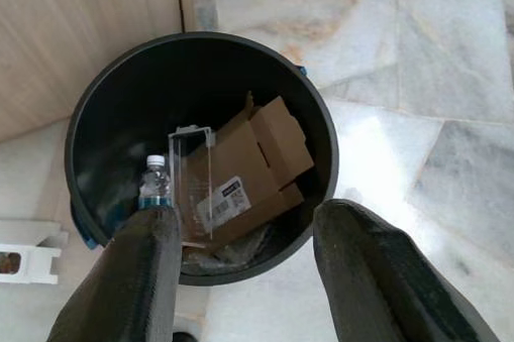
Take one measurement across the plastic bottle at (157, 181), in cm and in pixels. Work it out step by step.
True size ≈ 4.3 cm
Edge pixels: (141, 182), (168, 181)
Size in the image = √((168 - 141)² + (182 - 181)²) = 27 px
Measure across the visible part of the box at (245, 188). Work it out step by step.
True size ≈ 14.0 cm
Edge pixels: (216, 138), (264, 222)
Size in the image = √((264 - 216)² + (222 - 138)²) = 97 px
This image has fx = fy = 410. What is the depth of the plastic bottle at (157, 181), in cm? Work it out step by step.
Distance = focal length · true size / size in the image = 410 · 4.3 / 27 = 65.3 cm
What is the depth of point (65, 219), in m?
0.679
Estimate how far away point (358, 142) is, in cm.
73.8
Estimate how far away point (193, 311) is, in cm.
64.4
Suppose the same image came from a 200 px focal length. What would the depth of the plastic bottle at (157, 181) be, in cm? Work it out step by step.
Distance = focal length · true size / size in the image = 200 · 4.3 / 27 = 31.9 cm
